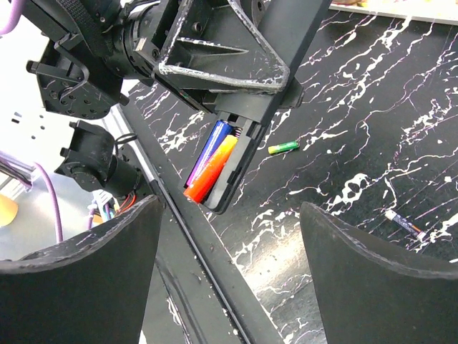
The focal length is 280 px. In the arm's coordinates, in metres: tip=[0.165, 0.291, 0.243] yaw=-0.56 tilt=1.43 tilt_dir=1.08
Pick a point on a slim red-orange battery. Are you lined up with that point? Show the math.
Slim red-orange battery: at (197, 190)
Where the gripper would land if lowered vertically: (317, 283)
Error right in the image ≈ -0.015 m
Error up in the image ≈ 0.013 m
Image right, in the arm's axes = (cos(yaw), sin(yaw)) = (cos(-0.56), sin(-0.56)) = (0.847, -0.531)
Image up, in the arm's axes = (-sin(yaw), cos(yaw)) = (0.531, 0.847)
Move = error right * image right + error up * image up = -0.015 * (0.847, -0.531) + 0.013 * (0.531, 0.847) = (-0.006, 0.019) m
New position = tip + move = (0.165, 0.291) + (-0.006, 0.019) = (0.159, 0.310) m
Distance to move = sqrt((-0.006)^2 + 0.019^2) = 0.01992 m
Lined up (within 0.02 m)? 0.01992 < 0.02, so yes
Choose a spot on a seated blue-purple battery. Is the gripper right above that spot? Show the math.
Seated blue-purple battery: at (222, 129)
Where the gripper would land if lowered vertically: (317, 283)
Error right in the image ≈ 0.001 m
Error up in the image ≈ 0.047 m
Image right, in the arm's axes = (cos(yaw), sin(yaw)) = (cos(-0.56), sin(-0.56)) = (0.847, -0.531)
Image up, in the arm's axes = (-sin(yaw), cos(yaw)) = (0.531, 0.847)
Move = error right * image right + error up * image up = 0.001 * (0.847, -0.531) + 0.047 * (0.531, 0.847) = (0.026, 0.039) m
New position = tip + move = (0.165, 0.291) + (0.026, 0.039) = (0.191, 0.330) m
Distance to move = sqrt(0.026^2 + 0.039^2) = 0.047 m
Lined up (within 0.02 m)? 0.047 >= 0.02, so no
